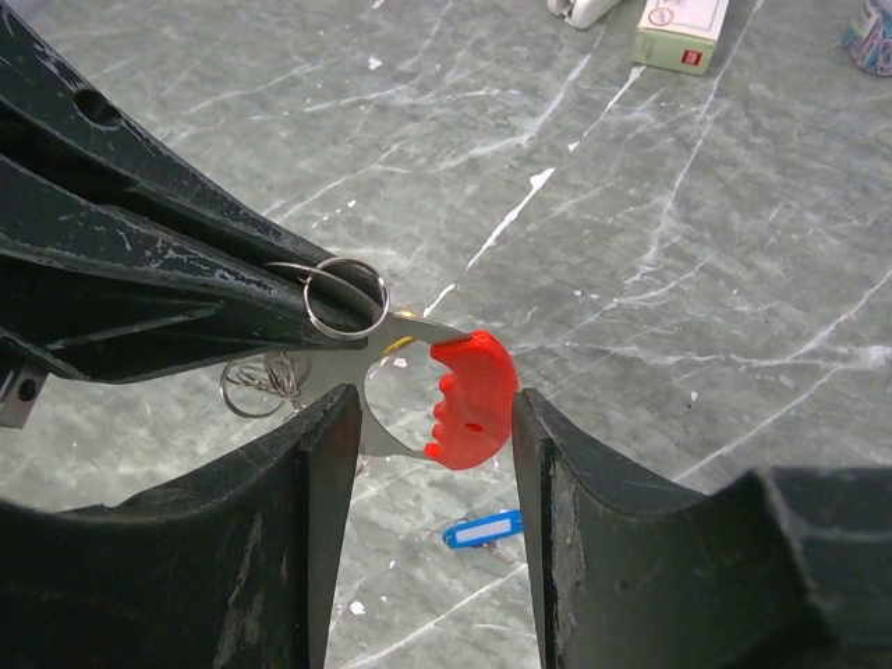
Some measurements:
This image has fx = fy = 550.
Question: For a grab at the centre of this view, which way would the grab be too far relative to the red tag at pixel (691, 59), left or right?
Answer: left

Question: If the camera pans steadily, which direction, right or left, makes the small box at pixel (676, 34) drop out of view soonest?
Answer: left

